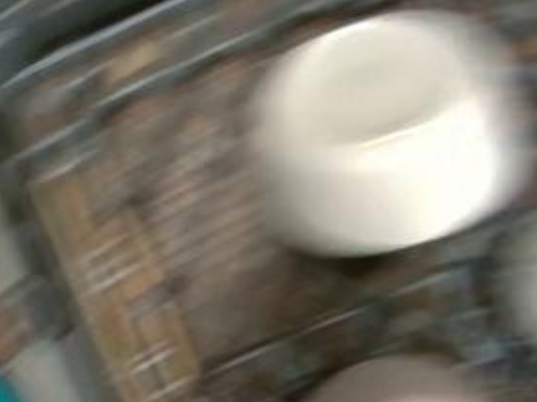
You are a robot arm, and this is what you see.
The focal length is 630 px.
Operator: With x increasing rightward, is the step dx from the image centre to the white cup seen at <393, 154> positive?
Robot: yes
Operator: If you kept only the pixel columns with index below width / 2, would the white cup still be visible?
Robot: no
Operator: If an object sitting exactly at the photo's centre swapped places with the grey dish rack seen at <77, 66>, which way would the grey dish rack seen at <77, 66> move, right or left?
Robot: right
